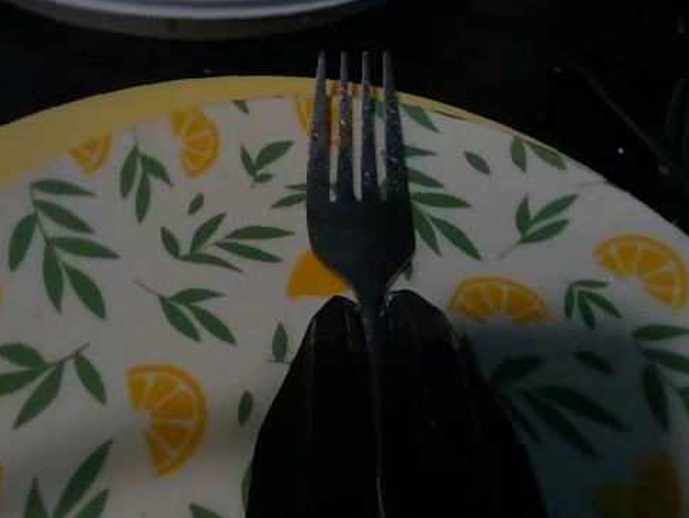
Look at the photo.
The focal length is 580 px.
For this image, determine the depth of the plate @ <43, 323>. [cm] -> 10.3 cm or so.
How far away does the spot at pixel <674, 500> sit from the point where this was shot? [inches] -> Around 4.0 in.
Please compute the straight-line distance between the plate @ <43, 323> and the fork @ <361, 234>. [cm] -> Somewhere around 6.0 cm.
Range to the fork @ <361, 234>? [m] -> Estimated at 0.114 m.
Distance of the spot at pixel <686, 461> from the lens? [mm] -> About 105 mm.
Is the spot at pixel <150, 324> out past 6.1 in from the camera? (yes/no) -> no
